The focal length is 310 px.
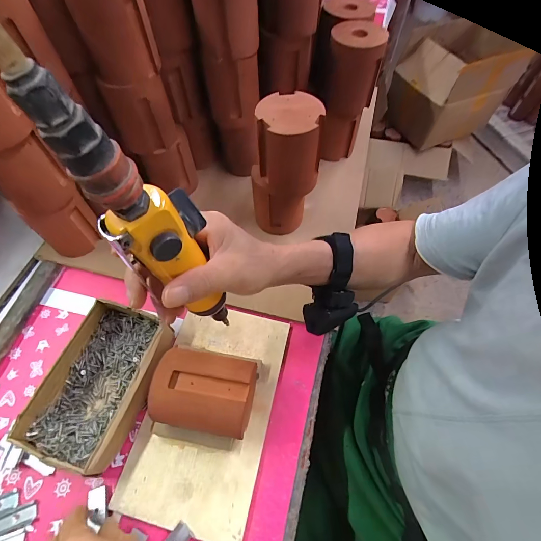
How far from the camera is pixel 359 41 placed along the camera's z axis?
0.419 meters

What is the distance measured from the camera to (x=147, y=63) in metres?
0.375

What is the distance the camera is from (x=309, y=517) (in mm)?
425

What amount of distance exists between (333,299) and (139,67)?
1.160ft

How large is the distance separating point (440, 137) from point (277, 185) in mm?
1231

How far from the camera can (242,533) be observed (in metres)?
0.315

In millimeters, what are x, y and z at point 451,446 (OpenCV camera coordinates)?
(155, 150, 265)

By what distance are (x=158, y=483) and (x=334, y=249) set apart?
0.317 metres

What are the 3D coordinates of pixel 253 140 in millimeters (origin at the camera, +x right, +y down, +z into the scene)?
(-28, -216, 516)

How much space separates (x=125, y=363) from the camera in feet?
1.319

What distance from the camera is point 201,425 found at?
0.318 metres

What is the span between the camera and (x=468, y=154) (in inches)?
56.87

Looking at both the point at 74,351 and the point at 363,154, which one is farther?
the point at 363,154

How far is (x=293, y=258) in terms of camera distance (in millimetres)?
290

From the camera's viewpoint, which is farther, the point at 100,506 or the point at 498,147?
the point at 498,147

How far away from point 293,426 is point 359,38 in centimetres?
51.0

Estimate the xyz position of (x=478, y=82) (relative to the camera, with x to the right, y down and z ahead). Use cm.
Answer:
(75.3, -68.3, 112.6)

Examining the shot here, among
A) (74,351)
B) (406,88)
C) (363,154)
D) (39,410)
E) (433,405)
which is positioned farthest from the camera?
(406,88)

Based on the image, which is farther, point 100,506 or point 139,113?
point 139,113

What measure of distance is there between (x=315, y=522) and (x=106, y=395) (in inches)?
12.86

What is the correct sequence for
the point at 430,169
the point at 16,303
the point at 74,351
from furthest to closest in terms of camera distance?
1. the point at 430,169
2. the point at 16,303
3. the point at 74,351

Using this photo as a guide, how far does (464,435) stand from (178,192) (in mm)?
294

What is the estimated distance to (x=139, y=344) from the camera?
16.06 inches
